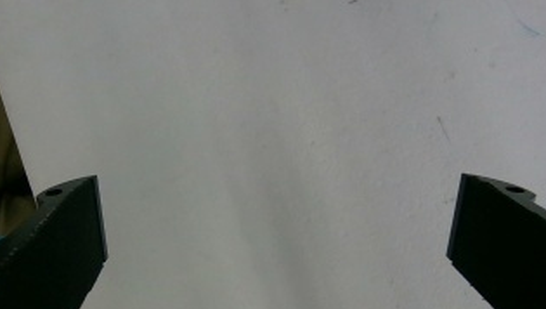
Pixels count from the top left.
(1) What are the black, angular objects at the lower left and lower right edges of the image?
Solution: They appear to be the fingers of the gripper that carries the camera.
(2) Report the depth value at the spot at (441, 223). In m, please. Just the number.
Solution: 0.213
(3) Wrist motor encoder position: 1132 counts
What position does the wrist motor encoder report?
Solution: 1132 counts.
(4) How long would a straight line from the point located at (285, 174) to the spot at (465, 165) be? In m, please. Just the number.
Solution: 0.098
(5) Camera-to-point located at (285, 174) range? In m, please. Just the number.
Solution: 0.218
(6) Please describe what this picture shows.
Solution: The picture shows a plain, pale grey-white surface with a few faint marks, viewed between two dark gripper fingers.
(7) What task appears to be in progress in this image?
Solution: No specific task is evident, as the open gripper is not holding anything.
